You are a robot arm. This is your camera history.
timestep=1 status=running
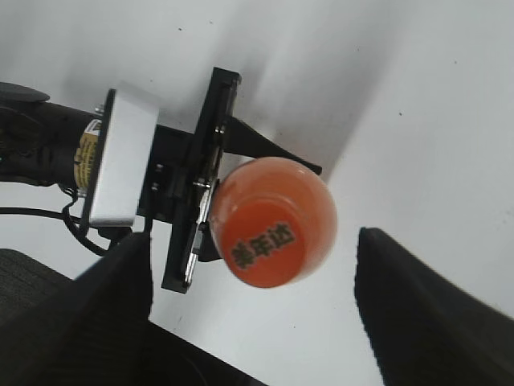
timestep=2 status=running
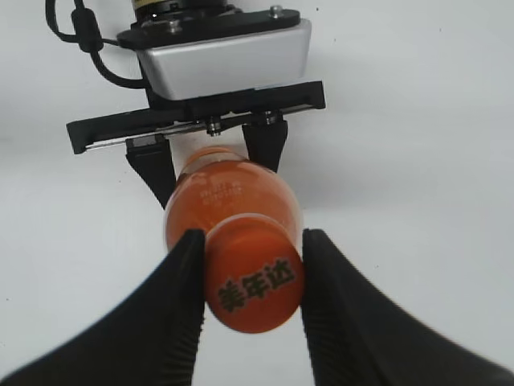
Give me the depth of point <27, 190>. roughly 31.3 centimeters
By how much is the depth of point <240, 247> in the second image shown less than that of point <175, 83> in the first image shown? 25.4 centimeters
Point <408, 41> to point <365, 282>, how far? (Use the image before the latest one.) roughly 28.5 centimeters
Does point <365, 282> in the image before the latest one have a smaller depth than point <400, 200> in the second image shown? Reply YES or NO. YES
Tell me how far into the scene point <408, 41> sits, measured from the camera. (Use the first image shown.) roughly 33.6 centimeters
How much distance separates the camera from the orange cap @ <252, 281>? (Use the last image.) roughly 10.8 centimeters
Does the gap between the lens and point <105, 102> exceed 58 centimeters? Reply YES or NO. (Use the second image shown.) NO
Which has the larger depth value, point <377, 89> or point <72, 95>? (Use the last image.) point <377, 89>
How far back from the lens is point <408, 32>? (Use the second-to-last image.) roughly 33.6 centimeters
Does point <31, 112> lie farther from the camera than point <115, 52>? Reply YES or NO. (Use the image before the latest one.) NO
